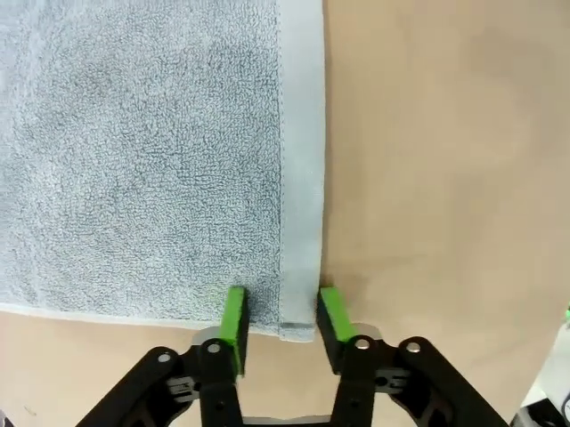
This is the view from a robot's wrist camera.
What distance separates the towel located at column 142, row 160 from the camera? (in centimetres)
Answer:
about 13.3 cm
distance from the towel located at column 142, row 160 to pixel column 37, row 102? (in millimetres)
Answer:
about 72 mm
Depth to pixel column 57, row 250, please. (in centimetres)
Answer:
about 15.2 cm
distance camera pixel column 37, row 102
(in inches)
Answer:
about 4.9 in
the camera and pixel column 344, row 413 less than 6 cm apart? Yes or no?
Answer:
no
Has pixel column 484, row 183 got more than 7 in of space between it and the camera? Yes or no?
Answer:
no
